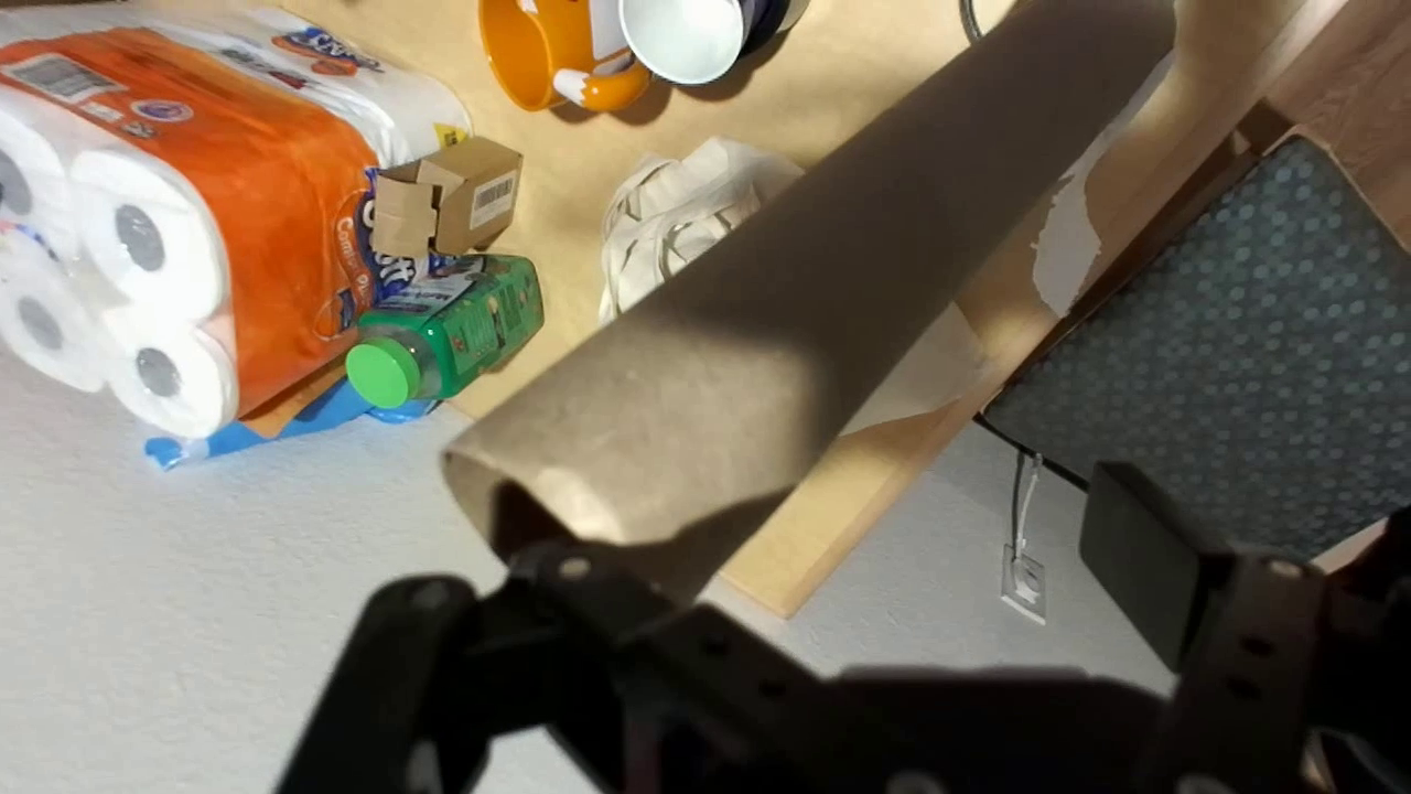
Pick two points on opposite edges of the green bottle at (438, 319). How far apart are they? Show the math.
True size ≈ 10.1 cm
Opposite edges: (417, 282), (473, 379)
Size in pixels = √((473 - 417)² + (379 - 282)²) = 112 px
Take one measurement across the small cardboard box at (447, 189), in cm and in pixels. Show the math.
True size ≈ 9.5 cm
Opposite edges: (441, 252), (452, 146)
Size in pixels = √((452 - 441)² + (252 - 146)²) = 107 px
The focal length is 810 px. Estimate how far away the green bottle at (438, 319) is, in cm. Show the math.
Depth = focal length × true size / size in pixels = 810 × 10.1 / 112 = 73.0 cm
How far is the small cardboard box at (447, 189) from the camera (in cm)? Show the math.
Depth = focal length × true size / size in pixels = 810 × 9.5 / 107 = 71.9 cm
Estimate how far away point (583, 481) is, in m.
0.132
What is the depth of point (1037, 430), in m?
1.050
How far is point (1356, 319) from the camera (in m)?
0.856
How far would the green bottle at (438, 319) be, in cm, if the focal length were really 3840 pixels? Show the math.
Depth = focal length × true size / size in pixels = 3840 × 10.1 / 112 = 346.3 cm
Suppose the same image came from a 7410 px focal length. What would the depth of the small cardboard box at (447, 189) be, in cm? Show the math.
Depth = focal length × true size / size in pixels = 7410 × 9.5 / 107 = 657.9 cm
